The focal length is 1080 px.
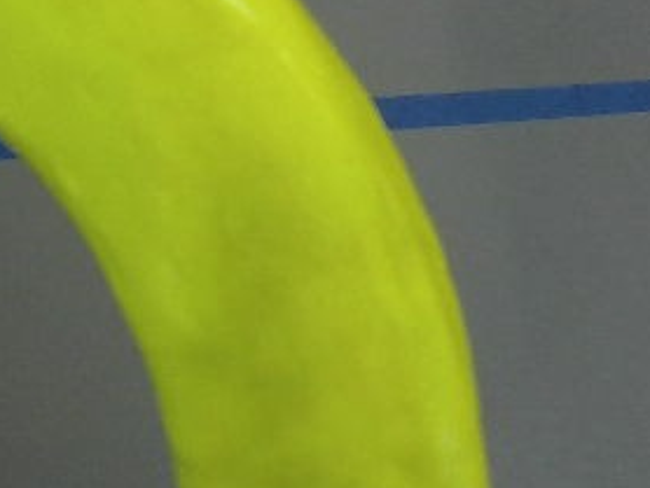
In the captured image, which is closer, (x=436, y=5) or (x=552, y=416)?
(x=436, y=5)

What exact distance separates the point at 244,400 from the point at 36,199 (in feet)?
0.600

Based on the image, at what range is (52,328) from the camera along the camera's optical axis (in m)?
0.288

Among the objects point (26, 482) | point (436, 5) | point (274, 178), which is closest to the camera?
point (274, 178)

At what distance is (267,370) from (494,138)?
9.06 inches

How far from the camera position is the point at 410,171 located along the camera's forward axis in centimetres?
32.3

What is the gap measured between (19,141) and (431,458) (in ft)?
0.188

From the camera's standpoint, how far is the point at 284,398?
115 mm

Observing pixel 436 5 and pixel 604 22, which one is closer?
pixel 436 5

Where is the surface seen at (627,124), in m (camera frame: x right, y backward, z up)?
(0.096, -0.350, 0.038)

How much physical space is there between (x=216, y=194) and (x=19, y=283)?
7.32 inches

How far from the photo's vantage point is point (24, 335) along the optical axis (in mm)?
285

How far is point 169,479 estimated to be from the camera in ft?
0.988

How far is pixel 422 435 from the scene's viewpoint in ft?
0.384

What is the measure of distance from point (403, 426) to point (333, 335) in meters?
0.012

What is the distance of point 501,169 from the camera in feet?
1.097

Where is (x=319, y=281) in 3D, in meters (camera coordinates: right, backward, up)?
(-0.001, -0.113, -0.004)

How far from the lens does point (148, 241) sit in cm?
11.6

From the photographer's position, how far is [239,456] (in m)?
0.119

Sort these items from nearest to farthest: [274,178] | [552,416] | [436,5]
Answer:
[274,178]
[436,5]
[552,416]

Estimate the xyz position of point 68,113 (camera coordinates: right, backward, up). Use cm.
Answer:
(-2.7, -11.4, 1.4)
